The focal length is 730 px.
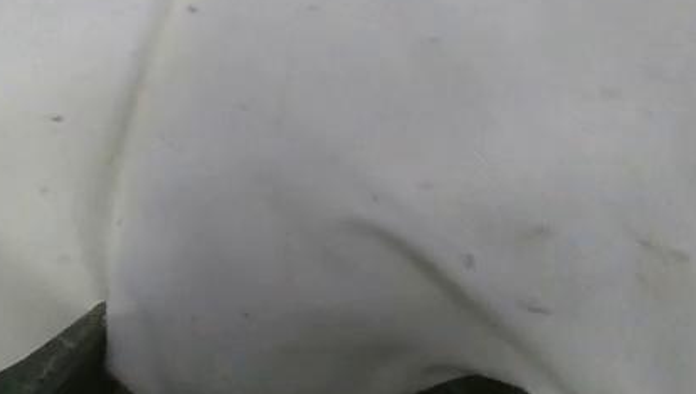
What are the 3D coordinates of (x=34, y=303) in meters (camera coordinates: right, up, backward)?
(-0.062, -0.021, -0.138)

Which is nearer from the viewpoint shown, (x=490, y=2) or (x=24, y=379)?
(x=24, y=379)

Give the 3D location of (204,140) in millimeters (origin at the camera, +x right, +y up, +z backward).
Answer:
(-26, 10, -129)

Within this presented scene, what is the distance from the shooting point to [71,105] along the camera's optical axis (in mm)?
138

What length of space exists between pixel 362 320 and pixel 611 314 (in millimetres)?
44

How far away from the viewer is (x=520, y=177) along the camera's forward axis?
128 millimetres

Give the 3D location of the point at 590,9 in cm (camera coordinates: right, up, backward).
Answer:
(4.3, 3.4, -13.6)

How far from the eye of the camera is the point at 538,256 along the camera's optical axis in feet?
0.42

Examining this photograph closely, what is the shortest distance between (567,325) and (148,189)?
78mm

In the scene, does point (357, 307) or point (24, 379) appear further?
point (357, 307)

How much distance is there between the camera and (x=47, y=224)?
138mm

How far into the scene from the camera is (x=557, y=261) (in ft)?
0.42

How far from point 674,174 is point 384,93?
0.06 metres

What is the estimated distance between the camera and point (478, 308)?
126 mm

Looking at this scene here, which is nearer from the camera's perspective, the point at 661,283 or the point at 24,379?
the point at 24,379

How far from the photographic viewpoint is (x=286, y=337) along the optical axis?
0.12 meters

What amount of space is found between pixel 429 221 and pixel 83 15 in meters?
0.08

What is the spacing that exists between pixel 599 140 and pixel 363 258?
0.05 meters

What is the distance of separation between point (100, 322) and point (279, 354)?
3.2 centimetres

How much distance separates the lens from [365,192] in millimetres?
124

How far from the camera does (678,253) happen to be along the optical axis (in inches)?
5.28
